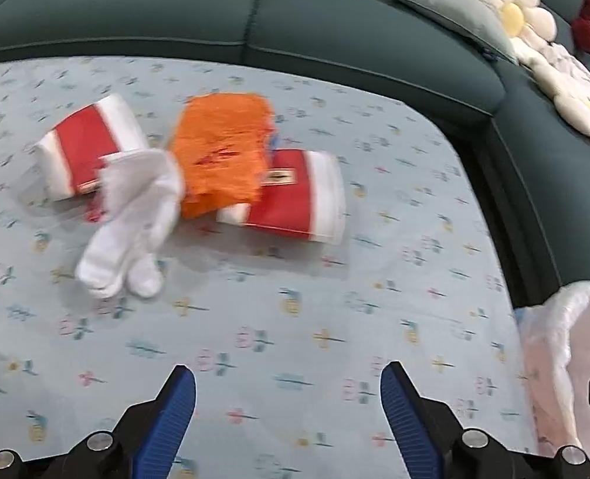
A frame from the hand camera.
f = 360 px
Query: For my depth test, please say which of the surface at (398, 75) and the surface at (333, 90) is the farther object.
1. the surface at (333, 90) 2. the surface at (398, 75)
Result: 2
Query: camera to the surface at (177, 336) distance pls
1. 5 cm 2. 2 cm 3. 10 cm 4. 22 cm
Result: 4
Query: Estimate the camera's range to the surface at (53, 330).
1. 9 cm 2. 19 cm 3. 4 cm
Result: 2
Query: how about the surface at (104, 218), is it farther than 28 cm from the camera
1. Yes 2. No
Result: 2
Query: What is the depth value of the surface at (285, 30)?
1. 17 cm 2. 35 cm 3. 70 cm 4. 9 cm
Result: 3
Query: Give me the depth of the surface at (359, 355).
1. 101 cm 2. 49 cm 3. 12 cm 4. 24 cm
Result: 4
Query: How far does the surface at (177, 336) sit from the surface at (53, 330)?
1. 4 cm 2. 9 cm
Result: 2
